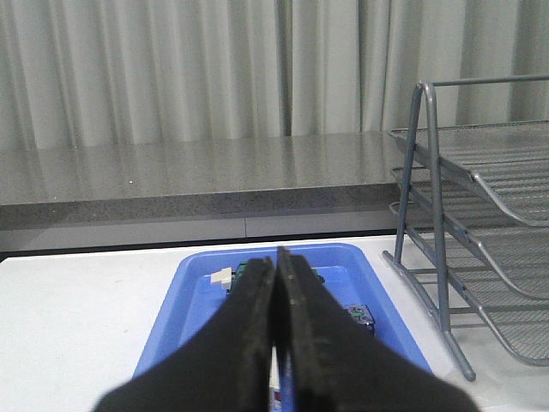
[INFO] camera range to point [324, 196]: 0.732 metres.
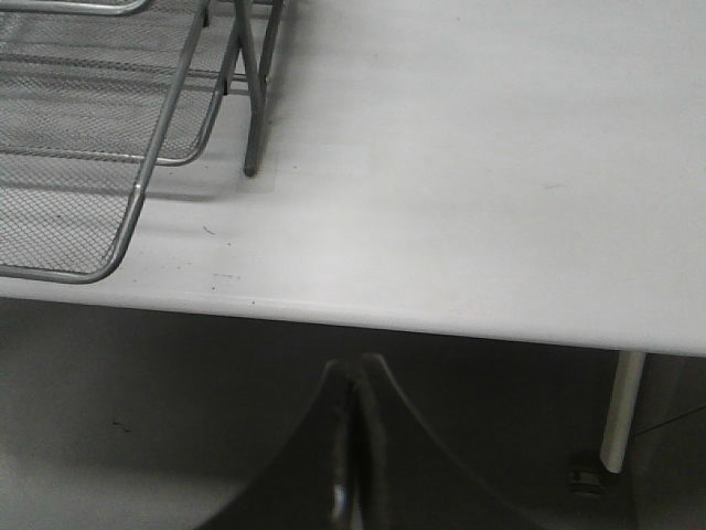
[INFO] camera range to point [501, 65]: 0.501 metres.
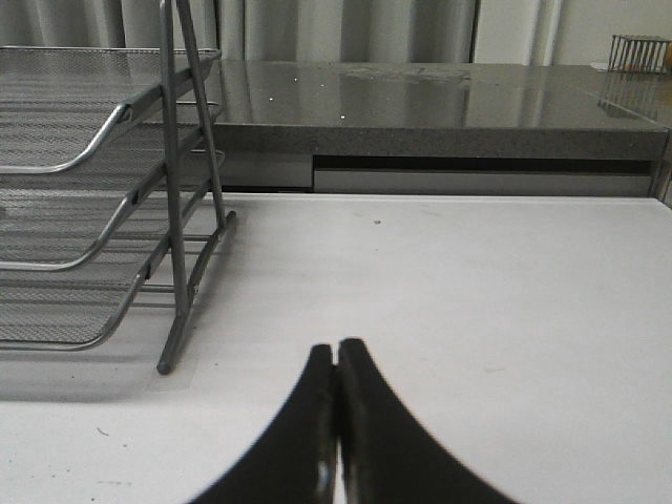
[INFO] camera range to point [614, 127]: 0.664 metres.
